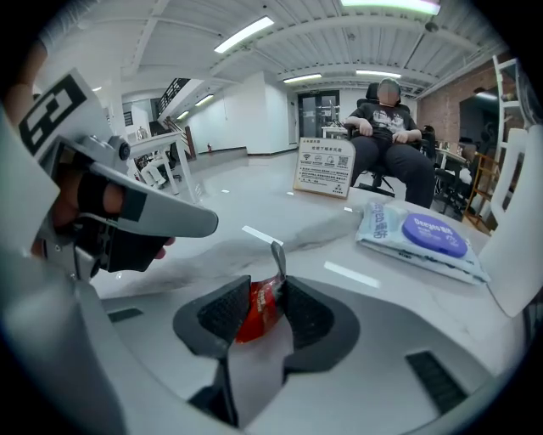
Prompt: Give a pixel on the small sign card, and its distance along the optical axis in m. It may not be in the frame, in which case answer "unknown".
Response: x=324, y=167, 0.24 m

